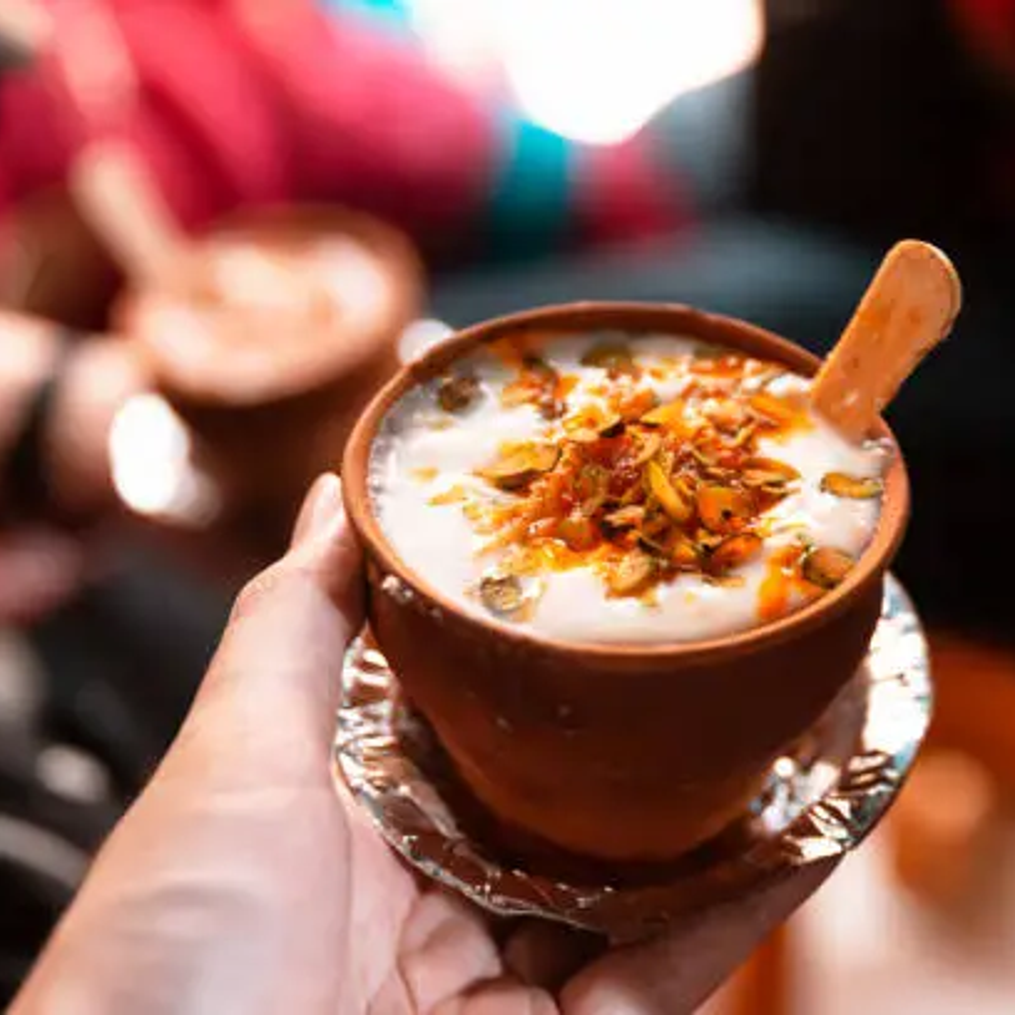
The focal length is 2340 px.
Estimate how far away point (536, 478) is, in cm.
35.0
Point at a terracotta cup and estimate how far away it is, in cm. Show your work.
Location: (613, 702)
Edges: (359, 424), (757, 792)
Apparent span = sqrt((757 - 359)^2 + (792 - 424)^2) = 542 px
Actual span ≈ 7.8 cm
Distance = focal length * actual span / apparent span = 2340 * 7.8 / 542 = 33.7 cm
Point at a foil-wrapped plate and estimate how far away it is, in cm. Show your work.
Location: (725, 871)
Edges: (376, 822), (909, 767)
Apparent span = sqrt((909 - 376)^2 + (822 - 767)^2) = 536 px
Actual span ≈ 8.5 cm
Distance = focal length * actual span / apparent span = 2340 * 8.5 / 536 = 37.1 cm
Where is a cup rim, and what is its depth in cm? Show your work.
Location: (620, 322)
Edges: (352, 436), (904, 521)
Apparent span = sqrt((904 - 352)^2 + (521 - 436)^2) = 559 px
Actual span ≈ 8.7 cm
Distance = focal length * actual span / apparent span = 2340 * 8.7 / 559 = 36.4 cm
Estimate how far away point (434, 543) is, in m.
0.343
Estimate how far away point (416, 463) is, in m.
0.356
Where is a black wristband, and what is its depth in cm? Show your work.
Location: (33, 439)
Edges: (21, 513), (63, 332)
Apparent span = sqrt((63 - 21)^2 + (513 - 332)^2) = 186 px
Actual span ≈ 4.9 cm
Distance = focal length * actual span / apparent span = 2340 * 4.9 / 186 = 61.6 cm
